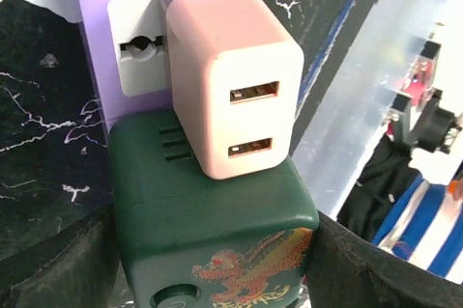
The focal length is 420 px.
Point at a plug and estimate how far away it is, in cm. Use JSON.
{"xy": [213, 238], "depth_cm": 10.9}
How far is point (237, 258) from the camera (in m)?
0.12
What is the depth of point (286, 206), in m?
0.11
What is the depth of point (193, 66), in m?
0.10
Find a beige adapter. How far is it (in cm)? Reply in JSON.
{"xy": [233, 50], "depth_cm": 9.1}
